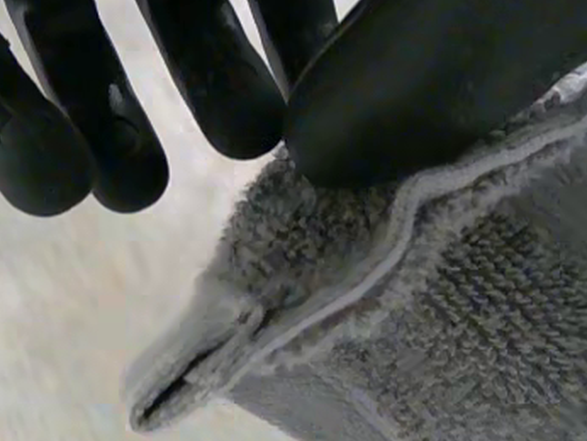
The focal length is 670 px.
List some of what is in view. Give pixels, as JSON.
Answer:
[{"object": "towel", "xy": [455, 334]}]

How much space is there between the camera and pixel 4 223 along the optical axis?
28.20 inches

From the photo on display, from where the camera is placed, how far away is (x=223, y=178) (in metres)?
0.73

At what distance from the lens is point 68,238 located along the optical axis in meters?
0.71

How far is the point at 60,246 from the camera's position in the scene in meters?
0.70

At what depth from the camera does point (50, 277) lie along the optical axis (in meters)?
0.69

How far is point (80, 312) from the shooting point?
680mm

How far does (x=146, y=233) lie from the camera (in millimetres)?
707
